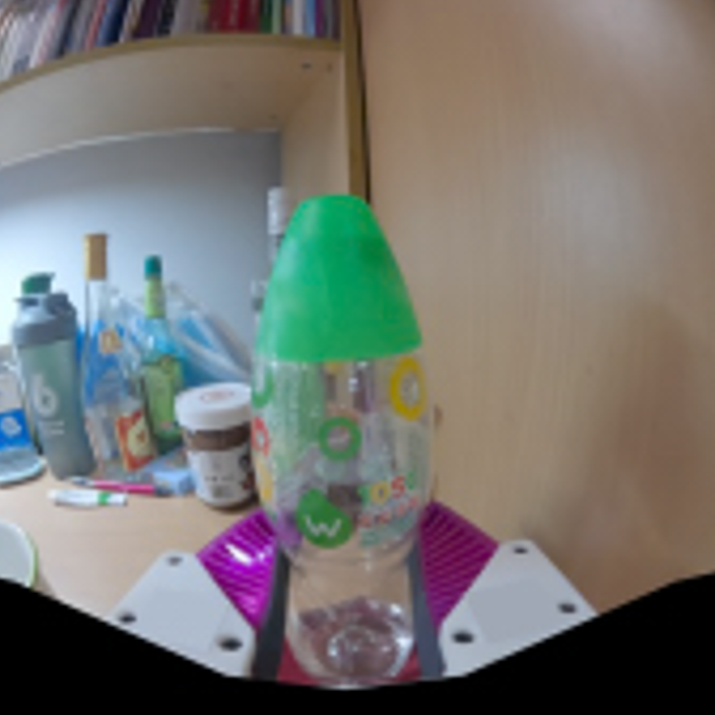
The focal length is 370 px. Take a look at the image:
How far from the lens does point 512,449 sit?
204 mm

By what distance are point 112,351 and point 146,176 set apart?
40.0cm

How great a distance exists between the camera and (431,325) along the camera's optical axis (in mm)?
269

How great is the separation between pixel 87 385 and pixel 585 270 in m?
0.447

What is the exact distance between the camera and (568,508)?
0.538ft

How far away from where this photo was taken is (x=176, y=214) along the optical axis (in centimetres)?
58.4

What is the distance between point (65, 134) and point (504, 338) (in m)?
0.598

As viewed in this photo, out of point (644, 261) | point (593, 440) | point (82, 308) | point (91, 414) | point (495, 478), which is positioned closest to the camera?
point (644, 261)

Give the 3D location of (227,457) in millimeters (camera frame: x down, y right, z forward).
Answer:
(88, -114, 306)

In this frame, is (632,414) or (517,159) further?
(517,159)

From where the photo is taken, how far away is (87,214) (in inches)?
19.88

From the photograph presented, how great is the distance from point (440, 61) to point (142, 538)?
17.88 inches

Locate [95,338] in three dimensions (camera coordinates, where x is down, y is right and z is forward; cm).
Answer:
(-2.0, -28.3, 33.0)

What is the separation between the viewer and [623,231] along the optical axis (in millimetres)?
122

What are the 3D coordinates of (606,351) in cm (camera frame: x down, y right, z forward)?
(-0.2, 11.3, 14.1)

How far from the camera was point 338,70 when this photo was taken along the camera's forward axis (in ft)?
0.971

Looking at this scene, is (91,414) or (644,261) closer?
(644,261)

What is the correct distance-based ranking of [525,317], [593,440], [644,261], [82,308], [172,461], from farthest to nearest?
1. [82,308]
2. [172,461]
3. [525,317]
4. [593,440]
5. [644,261]

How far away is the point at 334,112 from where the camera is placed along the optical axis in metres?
0.323

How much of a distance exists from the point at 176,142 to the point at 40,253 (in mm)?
335

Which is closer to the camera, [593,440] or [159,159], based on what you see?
[593,440]

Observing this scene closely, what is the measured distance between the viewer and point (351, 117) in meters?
0.300

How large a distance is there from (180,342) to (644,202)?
1.488ft
